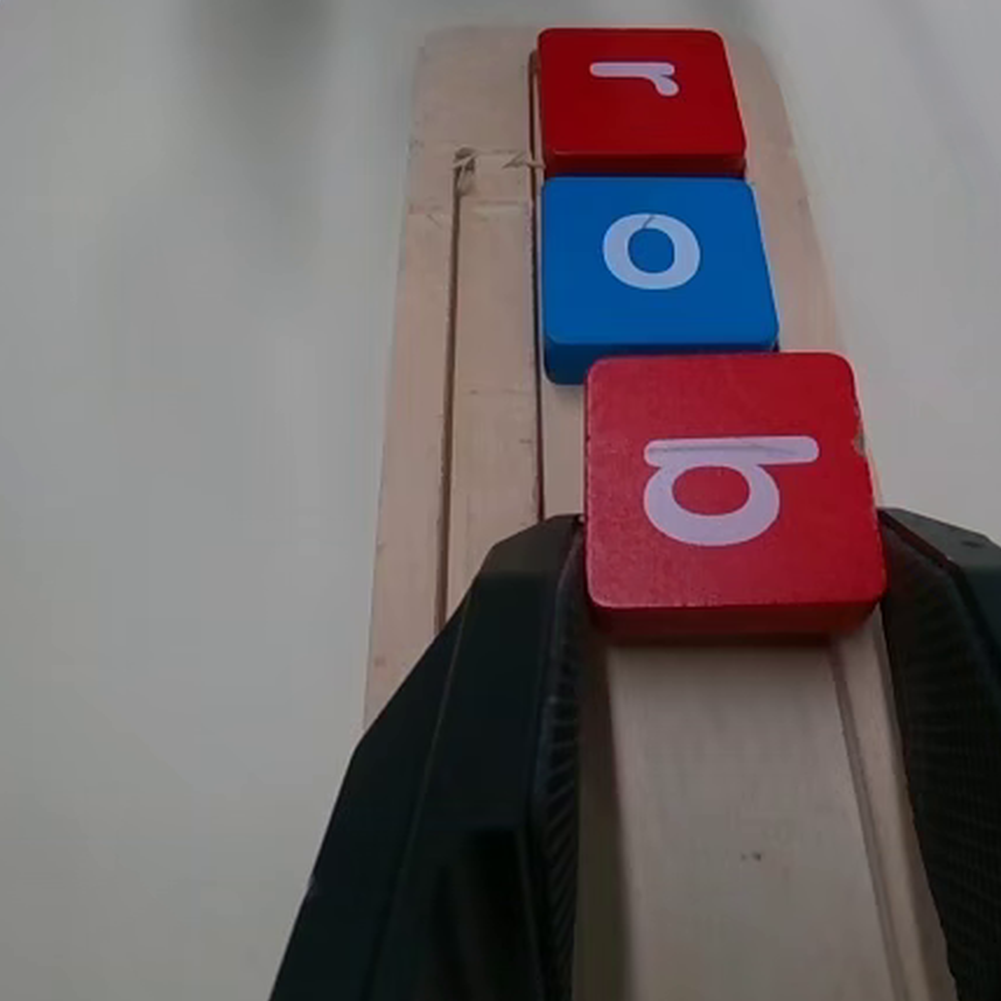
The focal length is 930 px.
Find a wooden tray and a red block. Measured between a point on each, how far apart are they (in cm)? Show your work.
Wooden tray: at (754, 883), depth ≈ 8.6 cm
Red block: at (729, 479), depth ≈ 9.4 cm
Gap in the image plane ≈ 3.8 cm
Depth gap = 9.4 - 8.6 = 0.8 cm
Straight-line distance = sqrt(gap in the image plane^2 + depth gap^2) = sqrt(3.8^2 + 0.8^2) = 3.9 cm
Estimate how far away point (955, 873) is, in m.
0.077
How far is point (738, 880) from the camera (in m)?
0.086
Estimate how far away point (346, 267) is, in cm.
13.4
